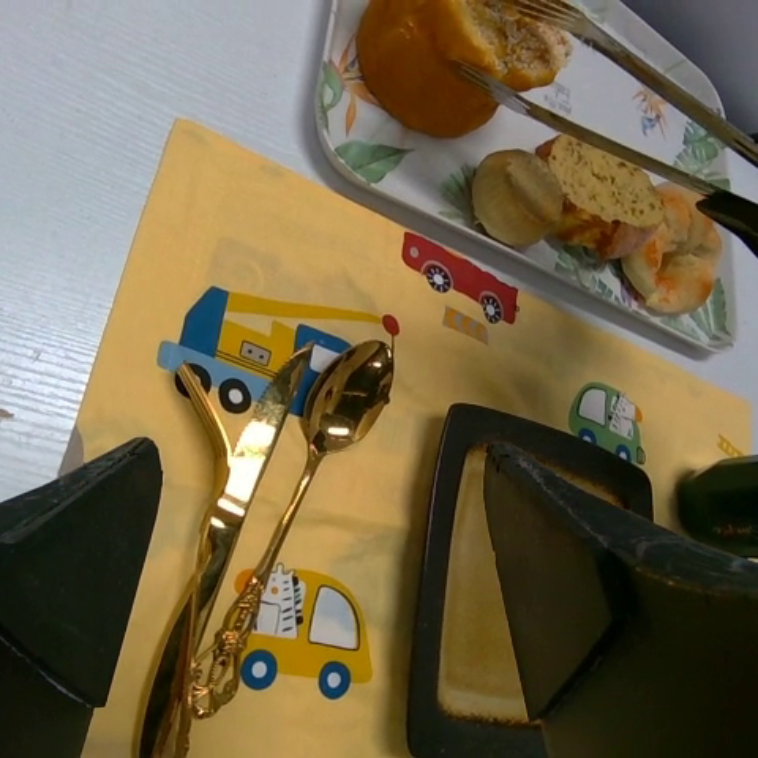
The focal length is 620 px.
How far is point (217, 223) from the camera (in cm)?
33.6
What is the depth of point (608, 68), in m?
0.556
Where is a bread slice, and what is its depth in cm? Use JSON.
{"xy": [607, 177], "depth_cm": 45.9}
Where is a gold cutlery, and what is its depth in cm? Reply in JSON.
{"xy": [341, 395], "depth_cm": 32.9}
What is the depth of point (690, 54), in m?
0.627
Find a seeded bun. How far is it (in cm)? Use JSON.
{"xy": [425, 56], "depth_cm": 37.3}
